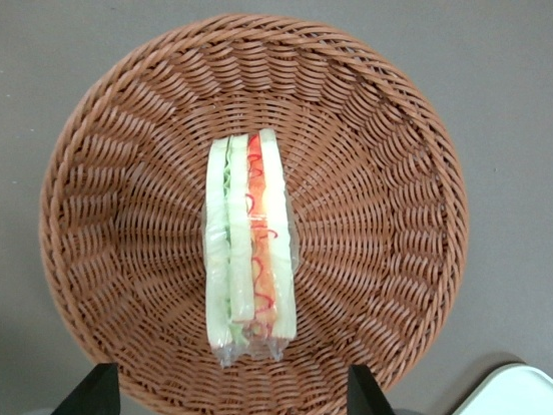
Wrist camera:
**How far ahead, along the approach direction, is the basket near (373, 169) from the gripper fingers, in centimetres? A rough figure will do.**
Roughly 15 cm.

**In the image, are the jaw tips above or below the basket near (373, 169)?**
Below.

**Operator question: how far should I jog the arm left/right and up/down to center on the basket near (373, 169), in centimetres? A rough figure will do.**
Right: 10 cm, then up: 9 cm.

